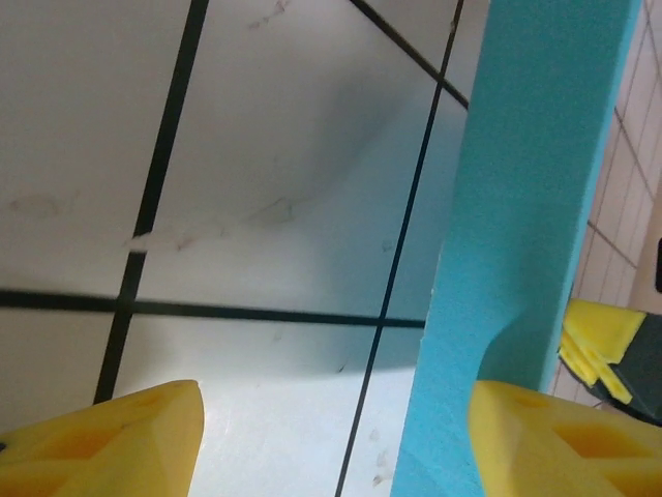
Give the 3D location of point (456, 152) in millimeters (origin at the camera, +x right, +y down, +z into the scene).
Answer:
(57, -44, 182)

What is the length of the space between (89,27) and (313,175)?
0.07 metres

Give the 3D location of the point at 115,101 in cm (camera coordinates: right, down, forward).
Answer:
(-4.4, -3.1, 8.4)

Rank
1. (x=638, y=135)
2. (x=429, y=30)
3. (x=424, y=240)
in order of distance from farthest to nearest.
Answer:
(x=638, y=135)
(x=424, y=240)
(x=429, y=30)

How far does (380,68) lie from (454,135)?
0.06 meters

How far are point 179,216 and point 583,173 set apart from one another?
0.09 metres

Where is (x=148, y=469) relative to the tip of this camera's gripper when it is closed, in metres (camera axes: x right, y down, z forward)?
(-0.032, 0.003, -0.026)

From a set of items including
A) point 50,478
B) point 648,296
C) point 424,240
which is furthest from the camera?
point 648,296

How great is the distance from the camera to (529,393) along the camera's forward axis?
0.08 meters

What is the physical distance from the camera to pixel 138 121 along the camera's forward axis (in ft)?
0.29

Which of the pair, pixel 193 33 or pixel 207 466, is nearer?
pixel 193 33

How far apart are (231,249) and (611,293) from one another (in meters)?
0.53

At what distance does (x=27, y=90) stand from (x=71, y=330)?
4.8cm

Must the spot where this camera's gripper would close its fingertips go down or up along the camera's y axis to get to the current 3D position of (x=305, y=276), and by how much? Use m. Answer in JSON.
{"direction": "up", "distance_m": 0.026}

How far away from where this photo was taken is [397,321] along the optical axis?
0.568ft

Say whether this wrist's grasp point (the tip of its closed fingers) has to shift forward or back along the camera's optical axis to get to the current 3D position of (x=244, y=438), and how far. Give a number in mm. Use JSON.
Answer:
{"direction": "forward", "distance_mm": 31}

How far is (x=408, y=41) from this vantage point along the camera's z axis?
14.6cm

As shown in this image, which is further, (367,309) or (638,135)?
(638,135)

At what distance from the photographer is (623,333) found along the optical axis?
0.23 metres

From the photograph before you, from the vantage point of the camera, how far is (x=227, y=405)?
0.12 m

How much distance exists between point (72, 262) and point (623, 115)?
458mm

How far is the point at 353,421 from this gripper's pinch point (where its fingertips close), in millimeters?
78

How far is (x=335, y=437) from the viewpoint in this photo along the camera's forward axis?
15.7 cm

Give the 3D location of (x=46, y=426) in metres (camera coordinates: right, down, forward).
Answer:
(-0.049, 0.030, 0.070)

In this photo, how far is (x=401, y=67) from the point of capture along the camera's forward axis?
0.14 m

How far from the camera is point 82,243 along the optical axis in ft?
0.28

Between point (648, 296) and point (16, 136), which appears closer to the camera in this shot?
point (16, 136)
